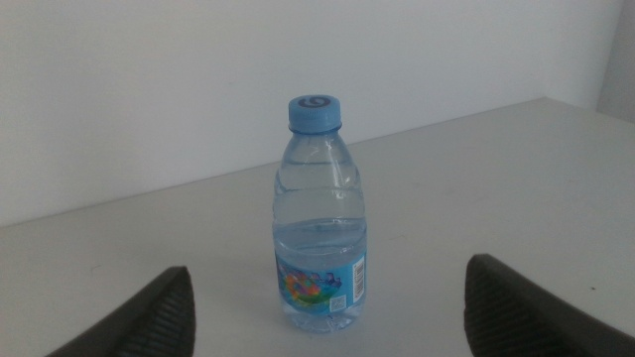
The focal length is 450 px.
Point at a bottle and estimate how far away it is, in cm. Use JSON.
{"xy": [319, 230], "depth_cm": 29.5}
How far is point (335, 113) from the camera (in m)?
0.28
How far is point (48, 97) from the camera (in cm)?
44.7
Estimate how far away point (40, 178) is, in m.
0.48
